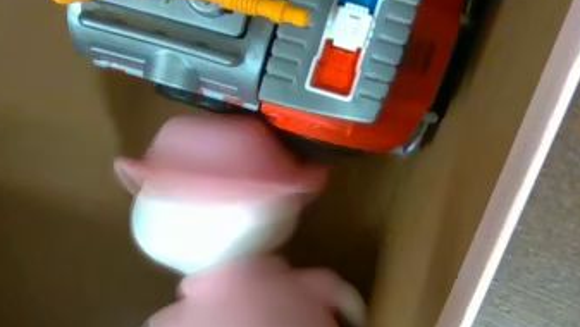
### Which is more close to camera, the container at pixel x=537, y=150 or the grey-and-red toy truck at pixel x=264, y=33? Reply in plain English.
The container sits closer.

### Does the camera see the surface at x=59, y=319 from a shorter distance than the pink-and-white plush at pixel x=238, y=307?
No.

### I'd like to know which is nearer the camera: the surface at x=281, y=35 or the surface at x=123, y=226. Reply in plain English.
The closer one is the surface at x=281, y=35.

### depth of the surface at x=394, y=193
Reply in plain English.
Roughly 0.190 meters from the viewpoint.

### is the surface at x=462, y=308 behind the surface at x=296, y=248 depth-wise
No.

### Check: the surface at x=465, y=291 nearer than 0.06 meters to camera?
No.

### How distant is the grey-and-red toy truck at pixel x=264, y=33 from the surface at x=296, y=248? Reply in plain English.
About 0.082 meters apart.

